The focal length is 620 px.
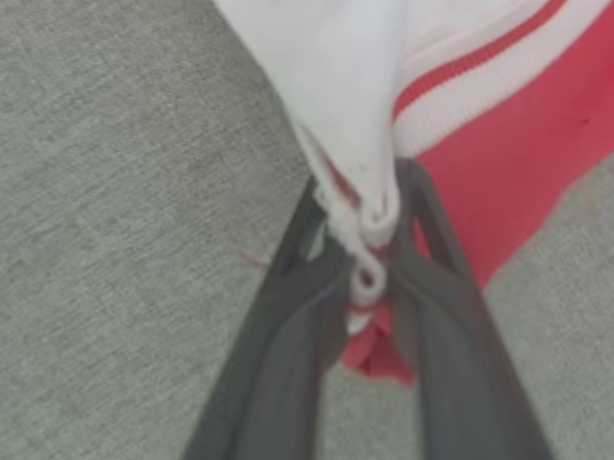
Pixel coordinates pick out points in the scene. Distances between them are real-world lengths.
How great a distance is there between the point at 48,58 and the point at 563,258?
13.9 centimetres

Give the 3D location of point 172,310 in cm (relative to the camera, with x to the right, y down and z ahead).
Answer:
(-3.2, 1.9, 16.0)

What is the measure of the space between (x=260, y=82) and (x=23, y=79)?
0.180ft

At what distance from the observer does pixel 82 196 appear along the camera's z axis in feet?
0.507

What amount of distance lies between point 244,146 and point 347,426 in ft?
0.255

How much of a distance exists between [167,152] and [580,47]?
0.346 feet

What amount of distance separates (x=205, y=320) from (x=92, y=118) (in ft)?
0.184

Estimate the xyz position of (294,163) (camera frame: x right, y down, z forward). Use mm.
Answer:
(-3, -17, 154)

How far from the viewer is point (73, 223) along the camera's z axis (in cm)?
15.6

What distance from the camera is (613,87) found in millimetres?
146

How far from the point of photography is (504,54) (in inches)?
5.53

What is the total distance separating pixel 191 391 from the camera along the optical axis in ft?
0.540

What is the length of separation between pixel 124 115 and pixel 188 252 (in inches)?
1.43

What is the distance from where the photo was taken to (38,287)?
0.159 meters

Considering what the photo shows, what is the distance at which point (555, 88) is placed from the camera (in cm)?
14.5

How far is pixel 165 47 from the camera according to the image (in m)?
0.148

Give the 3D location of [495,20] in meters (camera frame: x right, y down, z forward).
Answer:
(0.045, -0.050, 0.139)

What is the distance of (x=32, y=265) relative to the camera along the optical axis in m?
0.158
